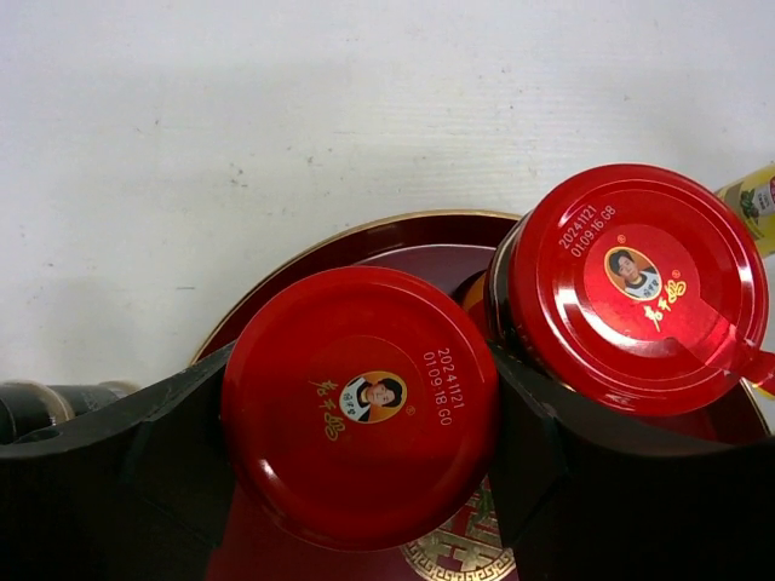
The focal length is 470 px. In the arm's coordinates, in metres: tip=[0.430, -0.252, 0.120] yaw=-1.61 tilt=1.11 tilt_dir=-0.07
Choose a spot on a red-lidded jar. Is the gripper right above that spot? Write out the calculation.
Red-lidded jar: at (359, 402)
Where the gripper would land: (363, 349)
Error right in the image ≈ -0.002 m
Error up in the image ≈ -0.017 m
Image right, in the arm's axes = (cos(yaw), sin(yaw)) = (cos(-1.61), sin(-1.61)) = (-0.039, -0.999)
Image up, in the arm's axes = (-sin(yaw), cos(yaw)) = (0.999, -0.039)
Move = error right × image right + error up × image up = -0.002 × (-0.039, -0.999) + (-0.017) × (0.999, -0.039) = (-0.017, 0.003) m
New position = tip + move = (0.430, -0.252) + (-0.017, 0.003) = (0.413, -0.249) m
Distance to move = √((-0.017)² + 0.003²) = 0.017 m
Lined up (within 0.02 m)? 0.017 < 0.02, so yes
